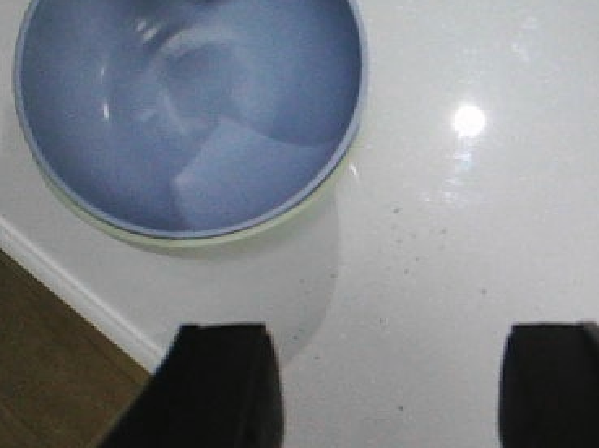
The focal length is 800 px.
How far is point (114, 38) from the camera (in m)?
0.34
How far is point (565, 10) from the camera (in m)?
0.43
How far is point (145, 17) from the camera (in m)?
0.35
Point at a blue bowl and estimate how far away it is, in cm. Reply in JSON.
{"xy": [187, 114], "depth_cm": 36.1}
